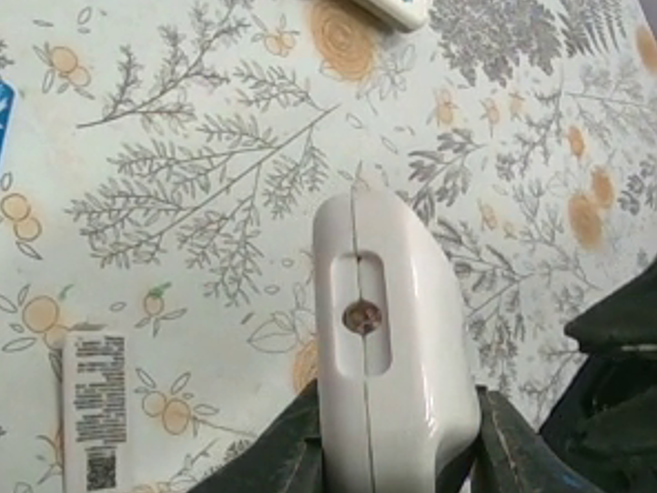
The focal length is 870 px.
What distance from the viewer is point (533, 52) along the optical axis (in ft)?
1.857

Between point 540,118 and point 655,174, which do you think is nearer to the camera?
point 540,118

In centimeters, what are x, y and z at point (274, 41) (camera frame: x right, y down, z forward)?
(-2.4, -9.2, 40.4)

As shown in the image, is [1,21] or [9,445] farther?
[1,21]

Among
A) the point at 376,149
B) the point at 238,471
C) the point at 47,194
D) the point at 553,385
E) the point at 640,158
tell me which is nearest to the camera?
the point at 238,471

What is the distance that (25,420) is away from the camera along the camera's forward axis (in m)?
0.286

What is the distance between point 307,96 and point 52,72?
12.4 centimetres

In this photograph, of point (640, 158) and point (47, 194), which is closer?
point (47, 194)

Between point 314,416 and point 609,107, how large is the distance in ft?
1.815

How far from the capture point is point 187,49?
0.369m

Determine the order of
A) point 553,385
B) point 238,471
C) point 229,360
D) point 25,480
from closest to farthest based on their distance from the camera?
point 238,471
point 25,480
point 229,360
point 553,385

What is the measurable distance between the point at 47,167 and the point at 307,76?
0.143 m

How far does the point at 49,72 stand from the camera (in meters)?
0.323

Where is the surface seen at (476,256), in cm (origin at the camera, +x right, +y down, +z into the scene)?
(8.1, 0.6, 47.1)

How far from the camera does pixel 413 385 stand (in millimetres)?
108

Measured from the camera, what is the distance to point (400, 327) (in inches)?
4.43

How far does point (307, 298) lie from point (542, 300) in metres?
0.184

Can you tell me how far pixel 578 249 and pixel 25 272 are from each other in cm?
35.7

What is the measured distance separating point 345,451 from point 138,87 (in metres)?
0.265

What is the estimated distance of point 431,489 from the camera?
110 mm

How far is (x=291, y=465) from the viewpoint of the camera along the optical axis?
0.339ft

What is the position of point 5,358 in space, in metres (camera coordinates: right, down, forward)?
(-0.102, 0.036, 0.287)

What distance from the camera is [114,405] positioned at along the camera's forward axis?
0.302 m
